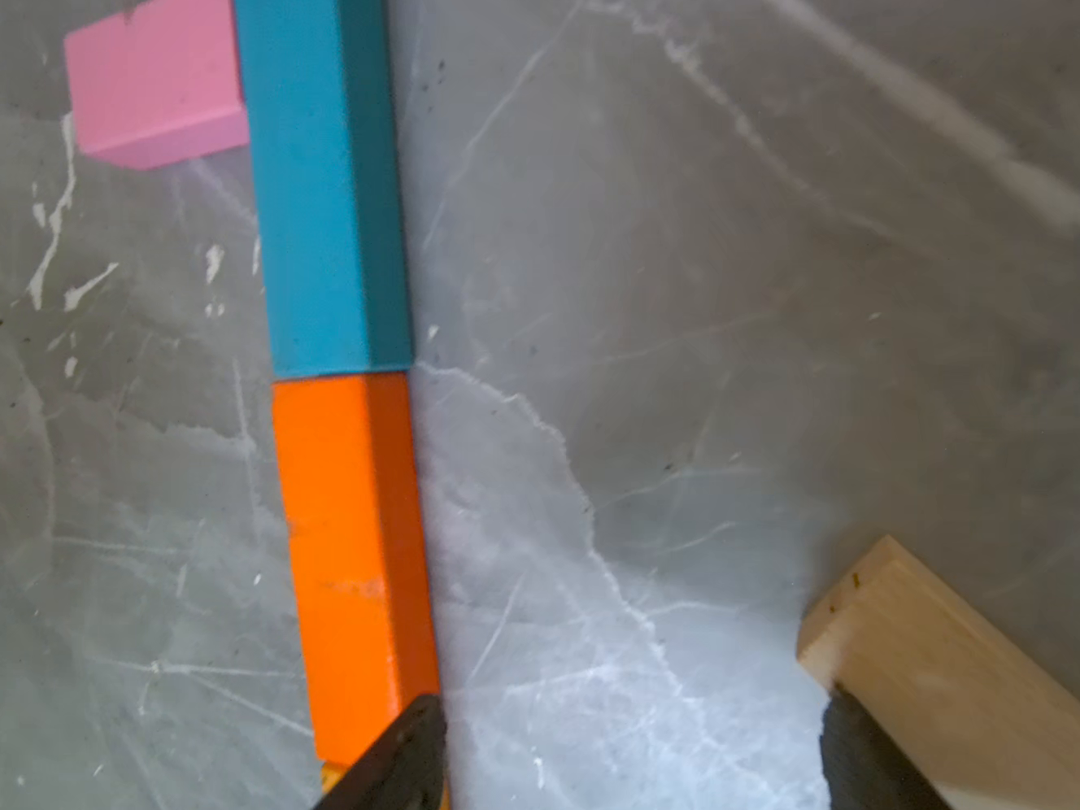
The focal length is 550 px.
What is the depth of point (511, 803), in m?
0.138
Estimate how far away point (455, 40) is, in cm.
12.4
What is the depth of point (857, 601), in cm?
9.6
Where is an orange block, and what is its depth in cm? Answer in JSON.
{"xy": [341, 418], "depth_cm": 12.6}
